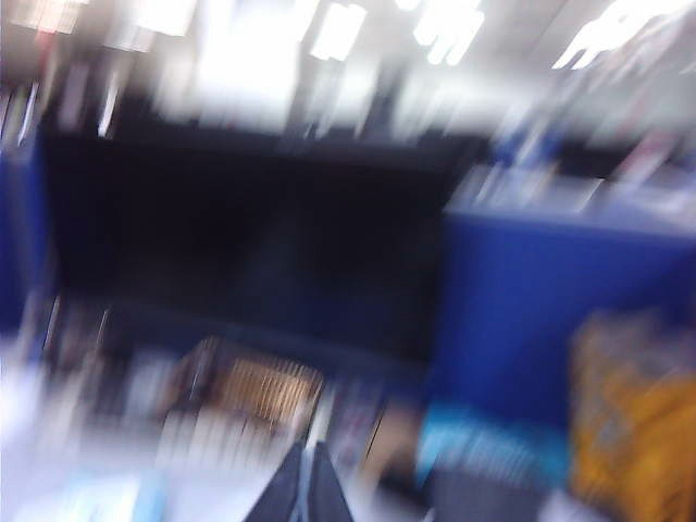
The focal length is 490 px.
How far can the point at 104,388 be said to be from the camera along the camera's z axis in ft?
2.790

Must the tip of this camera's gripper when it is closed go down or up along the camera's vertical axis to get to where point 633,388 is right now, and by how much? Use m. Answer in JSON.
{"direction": "down", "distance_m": 0.117}

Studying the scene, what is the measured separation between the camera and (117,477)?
0.711m

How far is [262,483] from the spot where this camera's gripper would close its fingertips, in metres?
0.706

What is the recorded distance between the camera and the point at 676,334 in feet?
2.271

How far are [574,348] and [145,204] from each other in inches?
27.37

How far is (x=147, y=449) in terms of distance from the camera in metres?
0.745

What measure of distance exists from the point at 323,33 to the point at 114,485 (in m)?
2.078

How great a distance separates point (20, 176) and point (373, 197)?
0.663 metres

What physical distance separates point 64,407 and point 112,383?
0.079m

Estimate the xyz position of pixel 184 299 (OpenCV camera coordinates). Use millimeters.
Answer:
(-275, 65, 802)

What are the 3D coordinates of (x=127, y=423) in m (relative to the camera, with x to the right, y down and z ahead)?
(-0.353, 0.256, 0.775)

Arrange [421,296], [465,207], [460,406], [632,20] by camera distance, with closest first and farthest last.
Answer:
[421,296] → [465,207] → [460,406] → [632,20]

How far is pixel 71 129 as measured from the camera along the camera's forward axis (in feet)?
2.489

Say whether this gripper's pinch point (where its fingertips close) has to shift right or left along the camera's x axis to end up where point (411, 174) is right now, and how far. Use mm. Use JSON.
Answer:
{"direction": "right", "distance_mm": 81}

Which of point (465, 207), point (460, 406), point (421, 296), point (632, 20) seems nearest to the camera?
point (421, 296)

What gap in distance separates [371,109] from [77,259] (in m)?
1.604

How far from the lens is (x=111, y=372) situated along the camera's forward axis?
0.901 meters

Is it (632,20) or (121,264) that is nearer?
(121,264)

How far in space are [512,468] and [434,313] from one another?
0.270 metres

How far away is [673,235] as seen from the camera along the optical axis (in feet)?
2.258

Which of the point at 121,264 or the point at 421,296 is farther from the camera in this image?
the point at 121,264

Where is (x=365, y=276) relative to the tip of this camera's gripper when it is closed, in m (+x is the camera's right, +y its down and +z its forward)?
(0.025, -0.013, 0.591)

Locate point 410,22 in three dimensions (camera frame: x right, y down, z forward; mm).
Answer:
(260, -1094, 2293)

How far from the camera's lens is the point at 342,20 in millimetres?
2251

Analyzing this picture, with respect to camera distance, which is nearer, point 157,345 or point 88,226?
point 88,226

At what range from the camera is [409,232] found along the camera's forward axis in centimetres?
64.6
